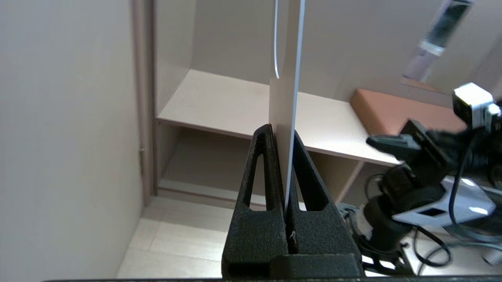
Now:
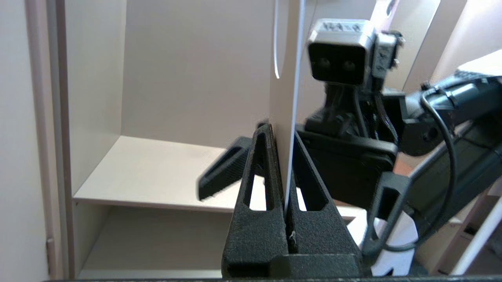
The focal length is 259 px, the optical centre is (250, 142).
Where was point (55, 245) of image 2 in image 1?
[145, 154]
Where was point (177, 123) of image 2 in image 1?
[241, 60]
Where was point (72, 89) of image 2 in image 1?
[157, 18]
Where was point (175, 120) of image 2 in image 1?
[239, 56]
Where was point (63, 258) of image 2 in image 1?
[150, 166]
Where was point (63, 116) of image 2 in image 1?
[151, 43]
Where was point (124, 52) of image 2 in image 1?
out of view
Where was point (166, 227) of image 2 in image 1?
[227, 155]
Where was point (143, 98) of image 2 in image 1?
[211, 32]
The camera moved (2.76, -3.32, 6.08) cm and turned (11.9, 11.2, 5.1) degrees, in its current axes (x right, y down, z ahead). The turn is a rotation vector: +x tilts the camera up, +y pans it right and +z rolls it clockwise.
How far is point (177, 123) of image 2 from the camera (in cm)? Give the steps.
Same point in image 1: (241, 60)
Lens distortion: small
Corrected for the turn = (241, 60) rotated by (-11.9, -11.2, -5.1) degrees = (186, 118)
Parallax in x = 186 - 177 = 9 px, too small to triangulate
Depth ~ 124.2 cm
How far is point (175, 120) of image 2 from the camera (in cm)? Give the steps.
Same point in image 1: (239, 56)
Lens distortion: small
Corrected for the turn = (239, 56) rotated by (-11.9, -11.2, -5.1) degrees = (184, 115)
Parallax in x = 184 - 175 = 9 px, too small to triangulate
Depth ~ 123.4 cm
